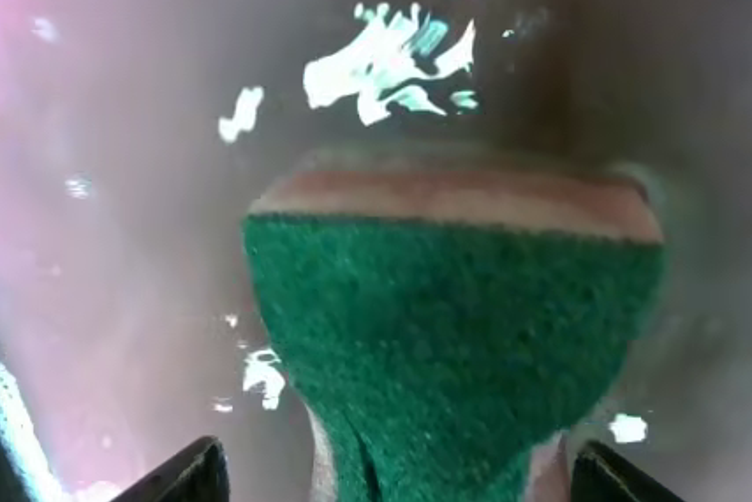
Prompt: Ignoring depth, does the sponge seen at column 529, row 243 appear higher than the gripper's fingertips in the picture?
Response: yes

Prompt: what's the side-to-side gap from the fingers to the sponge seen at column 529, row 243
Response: 0.017m to the right

